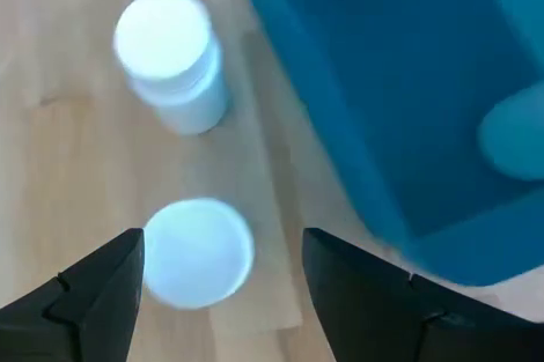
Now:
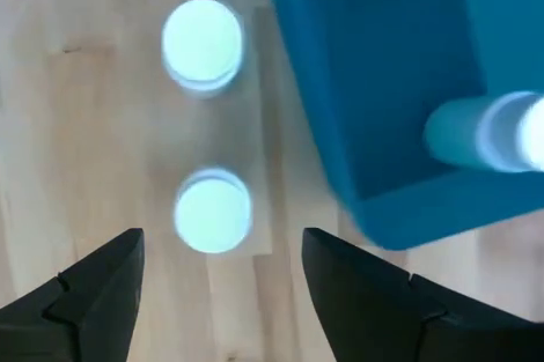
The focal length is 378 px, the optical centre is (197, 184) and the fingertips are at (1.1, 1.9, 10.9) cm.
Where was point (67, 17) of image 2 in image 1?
[46, 70]
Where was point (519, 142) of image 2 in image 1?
out of view
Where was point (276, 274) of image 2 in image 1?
[312, 361]
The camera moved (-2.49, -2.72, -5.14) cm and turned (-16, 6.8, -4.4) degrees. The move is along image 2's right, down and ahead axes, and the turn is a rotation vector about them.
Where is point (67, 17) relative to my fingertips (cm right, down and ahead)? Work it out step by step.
Match in image 1: (46, 70)
Lens distortion: small
With the camera's turn undone = (46, 70) rotated by (16, -6.8, 4.4) degrees = (-21, -88)
Disparity in y = -88 - 17 = -105 px
Pixels from centre = -88 - 184 = -272 px
Depth = (focal length * move down - pixels from centre * move ahead) / disparity = (378 * (-2.72) - (-272) * (-5.14)) / (-105) = (-1028.16 - 1398.08) / (-105) = -2426.24 / (-105) = 23.1 cm
Right of the camera = (x - centre x) * depth / focal length = (67 - 197) * 23.1 / 378 = -7.9 cm
Down from the camera = (y - centre y) * depth / focal length = (17 - 184) * 23.1 / 378 = -10.2 cm
From the fingertips = (right, down, depth) - fingertips = (-7.9, -10.2, 23.1) - (1.1, 1.9, 10.9) = (-9.0, -12.1, 12.2) cm
Would closing now pinch that exact spot? no
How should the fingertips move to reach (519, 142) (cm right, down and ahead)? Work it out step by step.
Match in image 1: out of view, so can't triangulate
Estimated depth ~ 16.4 cm
Right of the camera ~ 14.2 cm
Down from the camera ~ -1.9 cm
From the fingertips = (right, down, depth) - fingertips = (14.2, -1.9, 16.4) - (1.1, 1.9, 10.9) = (13.1, -3.8, 5.5) cm
Would closing now pinch that exact spot? no
